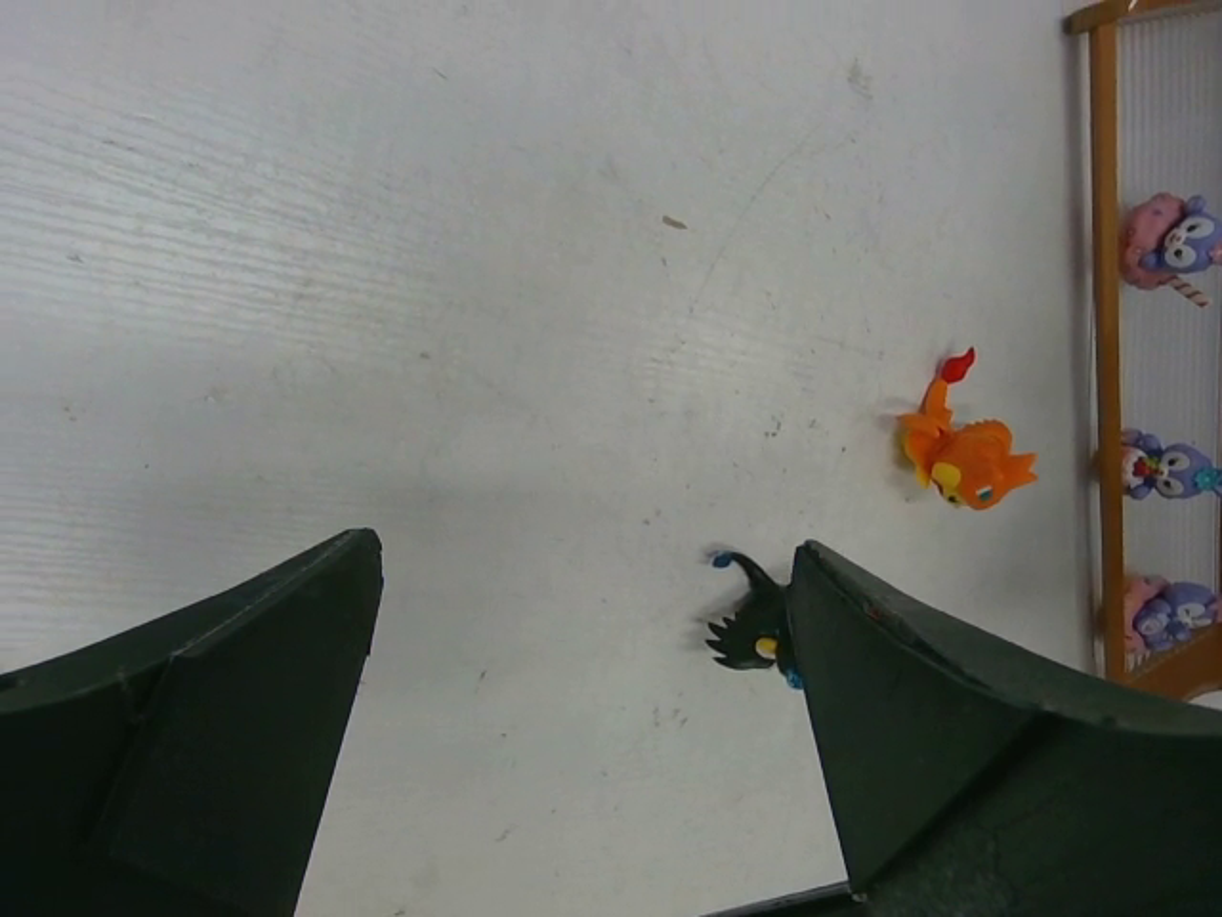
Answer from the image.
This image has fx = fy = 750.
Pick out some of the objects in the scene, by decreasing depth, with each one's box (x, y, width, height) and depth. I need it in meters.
- purple penguin figurine: [1132, 581, 86, 70]; 0.535 m
- purple penguin figurine: [1123, 430, 99, 71]; 0.488 m
- wooden display case: [1065, 0, 157, 699]; 0.470 m
- orange toy figurine: [899, 348, 138, 162]; 0.375 m
- black toy figurine: [706, 550, 96, 140]; 0.352 m

